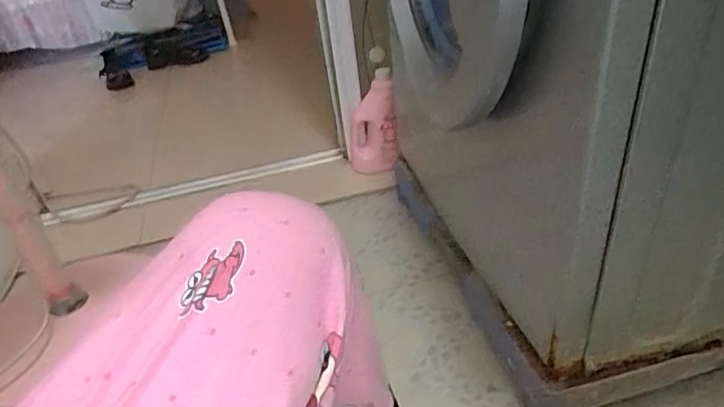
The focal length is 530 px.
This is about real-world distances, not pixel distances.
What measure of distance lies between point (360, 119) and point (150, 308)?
940 millimetres

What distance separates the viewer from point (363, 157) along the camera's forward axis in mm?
1200

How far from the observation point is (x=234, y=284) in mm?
284

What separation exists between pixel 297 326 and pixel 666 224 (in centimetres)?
40.5

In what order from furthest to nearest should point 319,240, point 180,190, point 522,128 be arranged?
1. point 180,190
2. point 522,128
3. point 319,240

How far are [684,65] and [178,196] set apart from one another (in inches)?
39.07

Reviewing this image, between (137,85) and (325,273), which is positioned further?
(137,85)

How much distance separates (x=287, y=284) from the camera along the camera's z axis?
0.295 m

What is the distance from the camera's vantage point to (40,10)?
200.3cm

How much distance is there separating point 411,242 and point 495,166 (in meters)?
0.300

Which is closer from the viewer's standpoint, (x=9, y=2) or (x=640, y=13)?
(x=640, y=13)

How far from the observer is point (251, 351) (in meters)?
0.279

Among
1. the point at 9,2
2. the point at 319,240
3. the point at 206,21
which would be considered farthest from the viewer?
the point at 9,2

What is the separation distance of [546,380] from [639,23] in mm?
405

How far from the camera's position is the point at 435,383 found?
71.8cm

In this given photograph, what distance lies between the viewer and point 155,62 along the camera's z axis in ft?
7.163

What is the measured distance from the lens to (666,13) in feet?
1.261

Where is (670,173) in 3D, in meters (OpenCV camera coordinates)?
(0.279, -0.027, 0.480)

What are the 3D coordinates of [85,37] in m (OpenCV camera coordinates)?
(-1.038, -0.625, 1.998)

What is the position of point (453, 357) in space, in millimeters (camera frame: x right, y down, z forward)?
(130, 219, 759)

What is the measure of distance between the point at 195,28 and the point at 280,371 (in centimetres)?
184.8

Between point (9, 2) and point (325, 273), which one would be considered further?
point (9, 2)

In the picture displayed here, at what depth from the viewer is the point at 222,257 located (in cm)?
29.2
